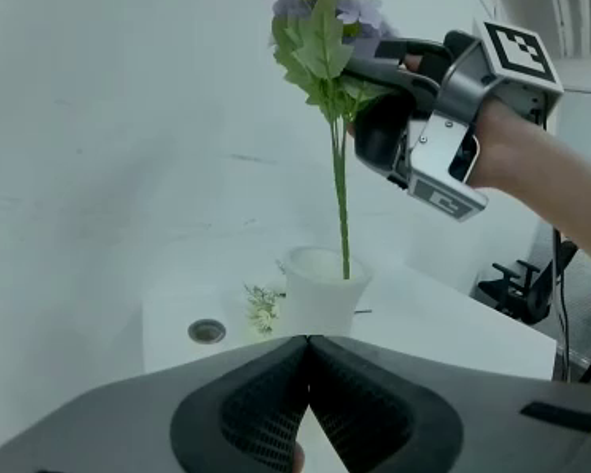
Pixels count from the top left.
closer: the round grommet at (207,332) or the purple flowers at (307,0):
purple flowers
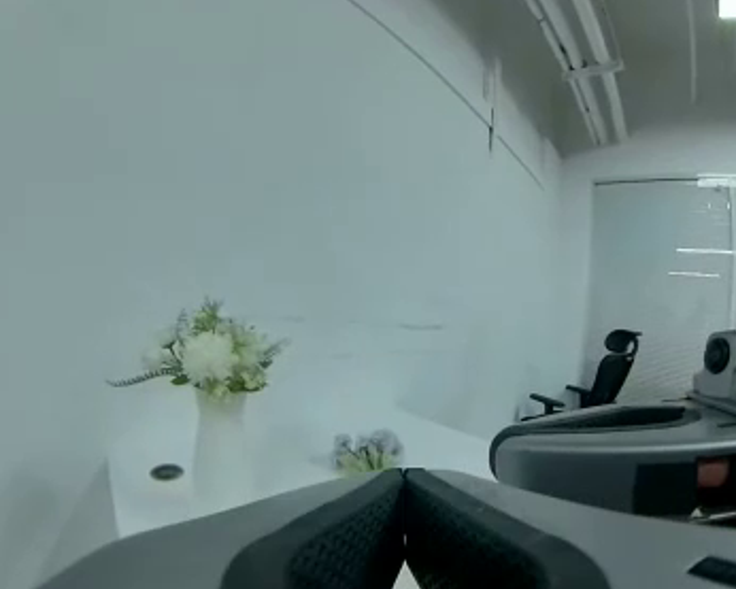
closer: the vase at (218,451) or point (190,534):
point (190,534)
